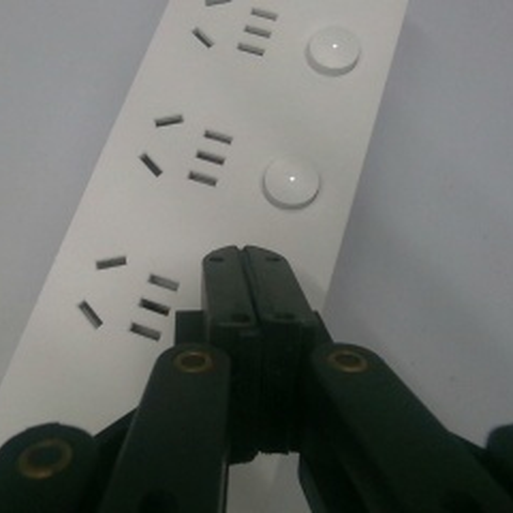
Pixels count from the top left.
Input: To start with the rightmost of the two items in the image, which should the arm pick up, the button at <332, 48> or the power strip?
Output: the button
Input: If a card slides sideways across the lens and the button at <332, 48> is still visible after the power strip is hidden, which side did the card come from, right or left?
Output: left
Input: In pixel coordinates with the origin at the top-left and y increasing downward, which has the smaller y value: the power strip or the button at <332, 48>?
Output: the button
